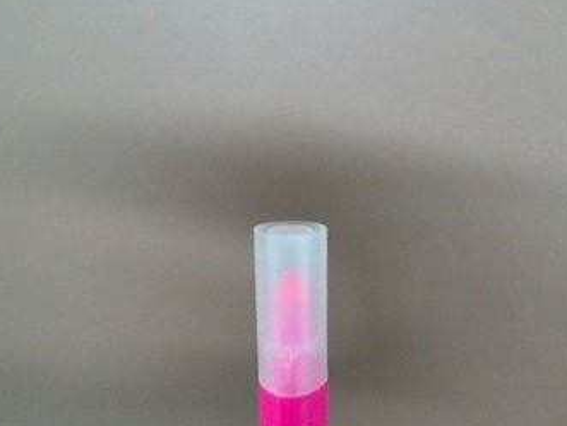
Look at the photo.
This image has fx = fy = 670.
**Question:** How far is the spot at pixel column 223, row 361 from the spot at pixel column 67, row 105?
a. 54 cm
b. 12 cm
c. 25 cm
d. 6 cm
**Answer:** b

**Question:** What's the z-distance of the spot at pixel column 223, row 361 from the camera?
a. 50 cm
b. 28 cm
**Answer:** b

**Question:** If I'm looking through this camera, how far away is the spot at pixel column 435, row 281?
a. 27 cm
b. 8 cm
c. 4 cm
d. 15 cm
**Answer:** a

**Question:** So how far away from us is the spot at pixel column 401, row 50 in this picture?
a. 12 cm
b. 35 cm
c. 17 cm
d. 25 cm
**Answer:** d

